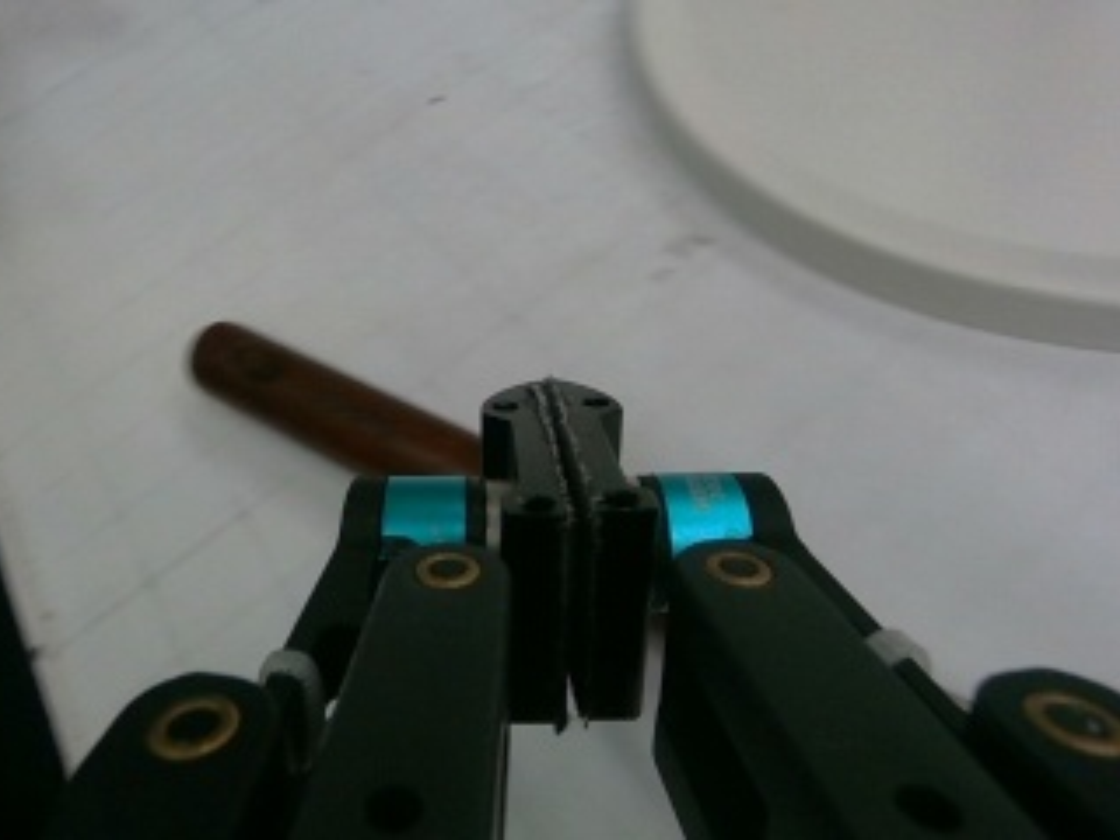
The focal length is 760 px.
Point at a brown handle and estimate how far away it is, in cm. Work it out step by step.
Location: (386, 439)
Edges: (316, 451), (350, 378)
Span in the image = √((350 − 316)² + (451 − 378)²) = 81 px
Real span ≈ 1.7 cm
Distance = focal length × real span / span in the image = 760 × 1.7 / 81 = 16.0 cm
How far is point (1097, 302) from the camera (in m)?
0.127
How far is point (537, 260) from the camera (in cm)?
17.6
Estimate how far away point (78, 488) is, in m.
0.177
